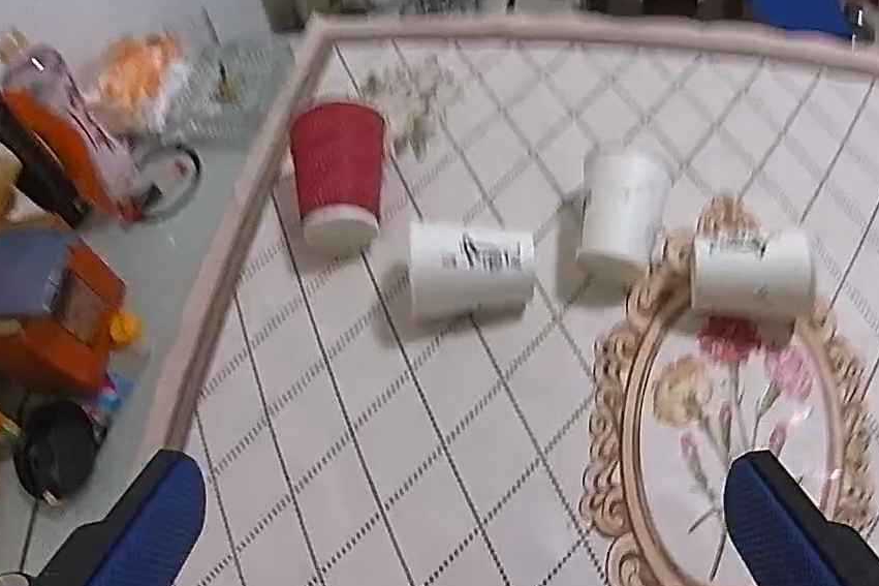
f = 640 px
[request] longest dimension the red cup at 335,174
I need it in cm.
[reply] 13.1 centimetres or so.
[request] Find the patterned table. Give the pixel, then the depth in cm.
[reply] 457,479, 41.9 centimetres
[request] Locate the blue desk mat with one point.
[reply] No blue desk mat in view, so I can't say.
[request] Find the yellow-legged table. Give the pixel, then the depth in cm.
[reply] I'd need a view that shows the yellow-legged table, and this one doesn't.
